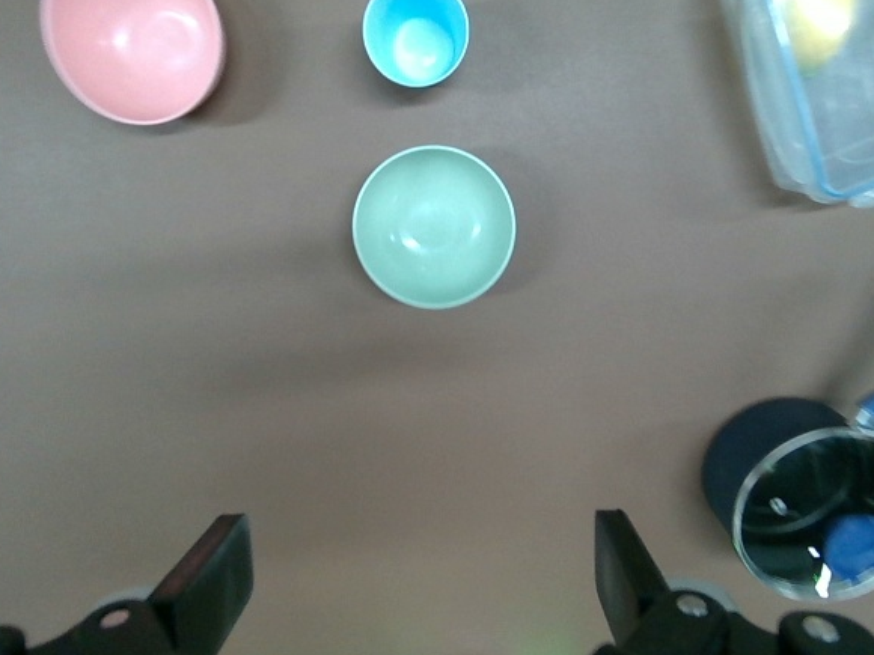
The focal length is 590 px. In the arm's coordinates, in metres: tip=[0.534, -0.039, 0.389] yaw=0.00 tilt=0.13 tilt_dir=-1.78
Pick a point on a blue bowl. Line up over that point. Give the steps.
Blue bowl: pixel (415, 21)
Where the gripper would land: (457, 275)
Gap right in the picture ≈ -0.033 m
Gap up in the picture ≈ 0.215 m
Picture right, in the arm's axes = (cos(yaw), sin(yaw)) = (cos(0.00), sin(0.00)) = (1.000, 0.000)
Picture up, in the arm's axes = (-sin(yaw), cos(yaw)) = (0.000, 1.000)
Move = gap right · picture right + gap up · picture up = -0.033 · (1.000, 0.000) + 0.215 · (0.000, 1.000) = (-0.033, 0.215) m
Goal = tip + move = (0.534, -0.039) + (-0.033, 0.215) = (0.501, 0.176) m
Length of the move = √((-0.033)² + 0.215²) = 0.218 m
Lined up before moving (within 0.02 m)? 0.218 ≥ 0.02, so no
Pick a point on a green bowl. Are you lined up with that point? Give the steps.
Green bowl: pixel (434, 220)
Where the gripper would land: (457, 275)
Gap right in the picture ≈ -0.019 m
Gap up in the picture ≈ 0.048 m
Picture right, in the arm's axes = (cos(yaw), sin(yaw)) = (cos(0.00), sin(0.00)) = (1.000, 0.000)
Picture up, in the arm's axes = (-sin(yaw), cos(yaw)) = (0.000, 1.000)
Move = gap right · picture right + gap up · picture up = -0.019 · (1.000, 0.000) + 0.048 · (0.000, 1.000) = (-0.019, 0.048) m
Goal = tip + move = (0.534, -0.039) + (-0.019, 0.048) = (0.515, 0.009) m
Length of the move = √((-0.019)² + 0.048²) = 0.052 m
Lined up (within 0.02 m)? 0.052 ≥ 0.02, so no
